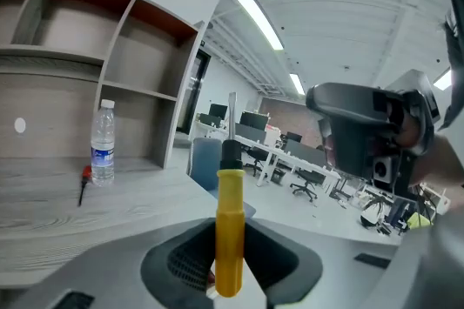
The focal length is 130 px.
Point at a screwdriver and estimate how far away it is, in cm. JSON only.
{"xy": [230, 232], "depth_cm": 8.7}
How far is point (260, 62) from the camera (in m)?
3.062
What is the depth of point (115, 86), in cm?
26.9
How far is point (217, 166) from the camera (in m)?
0.988
